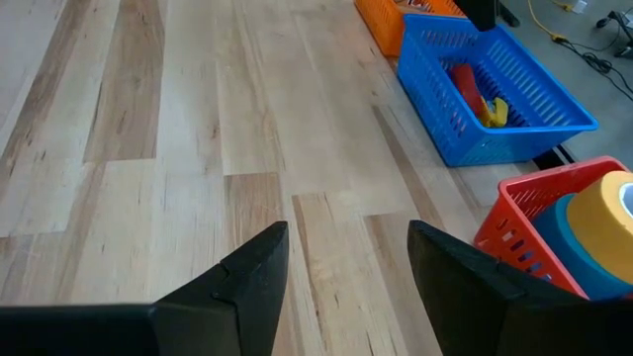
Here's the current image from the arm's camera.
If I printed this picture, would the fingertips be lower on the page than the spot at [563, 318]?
No.
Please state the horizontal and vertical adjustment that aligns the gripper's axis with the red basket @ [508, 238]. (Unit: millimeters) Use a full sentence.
The in-plane displacement from the gripper axis to the red basket @ [508, 238] amounts to 100 mm right and 45 mm down.
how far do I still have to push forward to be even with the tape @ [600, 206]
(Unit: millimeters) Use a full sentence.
The tape @ [600, 206] lies ahead of the gripper tips, along the gripper axis, by 57 mm.
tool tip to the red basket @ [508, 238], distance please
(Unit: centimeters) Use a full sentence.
The distance from the fingertips to the red basket @ [508, 238] is 12.9 cm.
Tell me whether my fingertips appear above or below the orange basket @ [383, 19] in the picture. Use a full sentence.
In the picture, the fingertips are below the orange basket @ [383, 19].
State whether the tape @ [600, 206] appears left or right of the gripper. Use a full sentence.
Relative to my fingers, the tape @ [600, 206] is on my right.
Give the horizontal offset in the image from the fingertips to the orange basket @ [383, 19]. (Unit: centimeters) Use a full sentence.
The sideways correction needed to align the end effector with the orange basket @ [383, 19] is 5.2 cm right.
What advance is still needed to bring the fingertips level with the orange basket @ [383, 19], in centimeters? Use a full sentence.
Along the gripper's pointing direction, the orange basket @ [383, 19] lies ahead of the fingertips by 27.9 cm.
